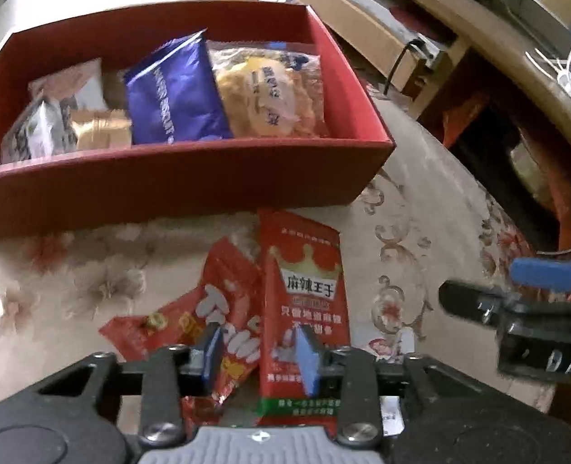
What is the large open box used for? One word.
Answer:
storage
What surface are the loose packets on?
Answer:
a pale, patterned surface
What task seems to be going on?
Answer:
sorting small packets into a box
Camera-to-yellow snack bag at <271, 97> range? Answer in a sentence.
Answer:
I'd estimate 20.5 cm.
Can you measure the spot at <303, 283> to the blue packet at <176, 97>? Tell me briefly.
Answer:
Best guess: 13.6 cm.
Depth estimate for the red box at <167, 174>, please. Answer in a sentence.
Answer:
Its depth is about 16.7 cm.
